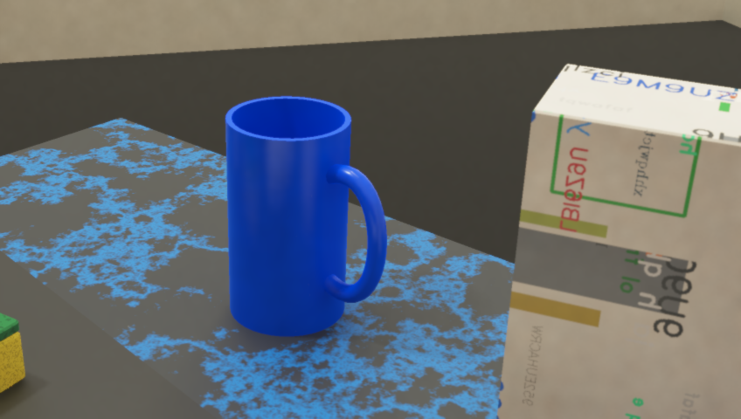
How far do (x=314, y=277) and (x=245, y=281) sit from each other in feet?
0.123

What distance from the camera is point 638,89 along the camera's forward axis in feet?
1.200

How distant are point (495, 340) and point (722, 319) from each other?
0.220m

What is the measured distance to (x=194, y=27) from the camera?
11.903 feet

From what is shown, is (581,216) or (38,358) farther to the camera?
(38,358)

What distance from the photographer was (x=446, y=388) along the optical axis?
51.5 cm

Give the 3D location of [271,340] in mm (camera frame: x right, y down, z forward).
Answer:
(-54, 71, 548)

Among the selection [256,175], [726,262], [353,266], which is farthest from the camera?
[353,266]

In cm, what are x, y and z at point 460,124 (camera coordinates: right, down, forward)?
(27.7, -26.1, 310.5)

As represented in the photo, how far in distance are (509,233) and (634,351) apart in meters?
2.099

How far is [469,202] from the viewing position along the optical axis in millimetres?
2596

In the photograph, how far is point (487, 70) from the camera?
3.605 meters

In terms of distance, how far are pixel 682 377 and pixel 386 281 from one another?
27.0 cm

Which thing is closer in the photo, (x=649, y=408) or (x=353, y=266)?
(x=649, y=408)

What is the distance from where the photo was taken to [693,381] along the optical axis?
36.0 cm

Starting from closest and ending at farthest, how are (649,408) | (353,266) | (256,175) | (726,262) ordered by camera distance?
(726,262) < (649,408) < (256,175) < (353,266)

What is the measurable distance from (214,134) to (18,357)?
2485 mm

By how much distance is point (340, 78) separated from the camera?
3452 mm

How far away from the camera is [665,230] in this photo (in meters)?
0.341

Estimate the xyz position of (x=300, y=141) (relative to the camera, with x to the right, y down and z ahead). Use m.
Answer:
(-0.035, -0.034, 0.504)

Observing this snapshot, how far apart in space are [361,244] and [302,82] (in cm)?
279.5

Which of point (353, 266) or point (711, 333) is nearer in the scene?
point (711, 333)

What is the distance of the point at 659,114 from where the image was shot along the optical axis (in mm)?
342
